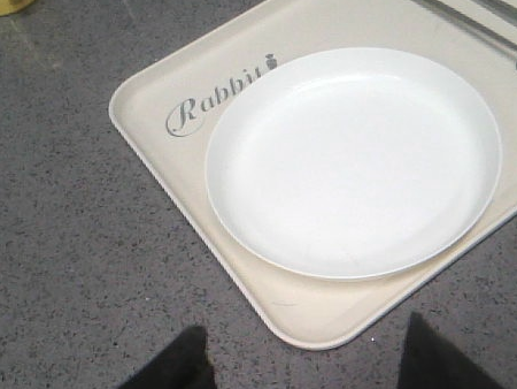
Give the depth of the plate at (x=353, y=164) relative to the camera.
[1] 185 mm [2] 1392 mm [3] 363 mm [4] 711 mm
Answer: 3
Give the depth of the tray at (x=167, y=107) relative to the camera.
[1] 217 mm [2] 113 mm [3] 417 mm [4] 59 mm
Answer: 3
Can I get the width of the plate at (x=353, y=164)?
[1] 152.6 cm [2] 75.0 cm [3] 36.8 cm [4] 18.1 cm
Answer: 4
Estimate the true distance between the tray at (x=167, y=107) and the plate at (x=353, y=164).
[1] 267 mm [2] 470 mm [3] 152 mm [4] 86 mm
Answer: 3
